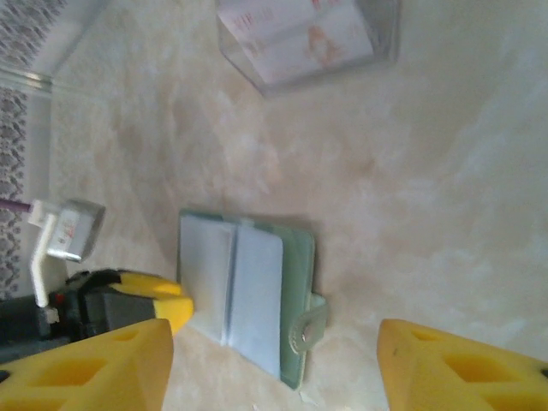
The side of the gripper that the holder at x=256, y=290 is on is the left.
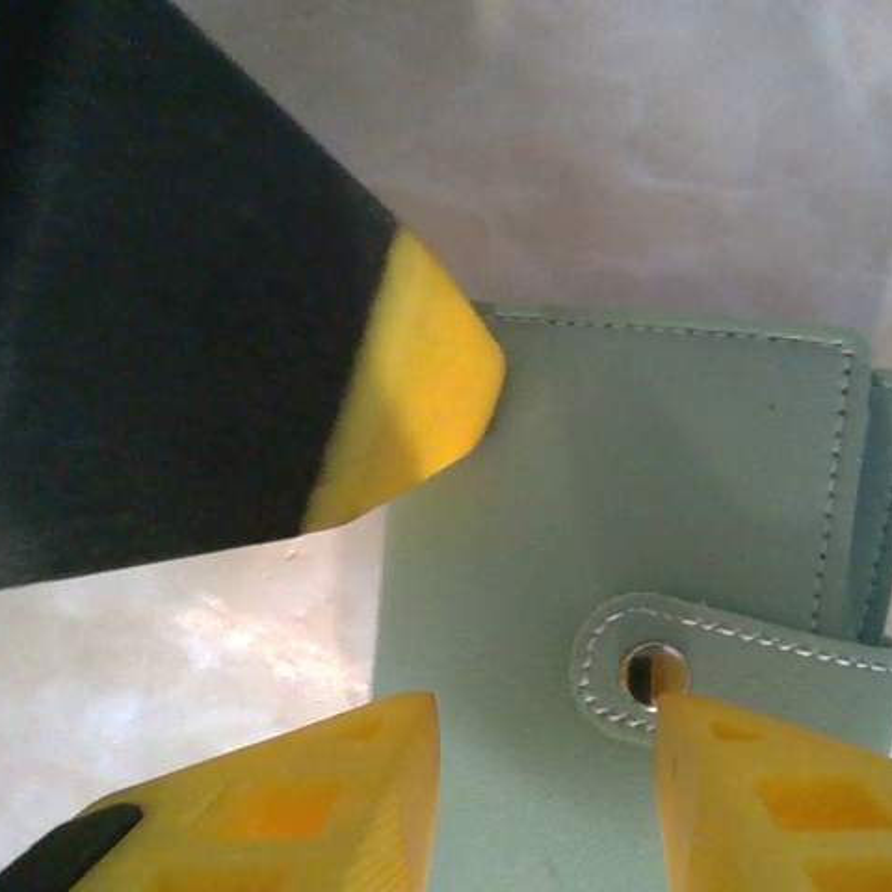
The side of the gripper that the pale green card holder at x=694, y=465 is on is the right.
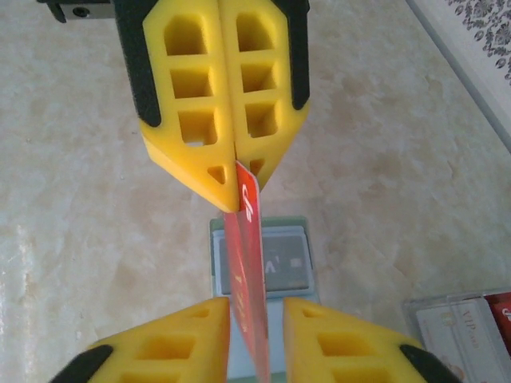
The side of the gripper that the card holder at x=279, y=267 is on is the right.
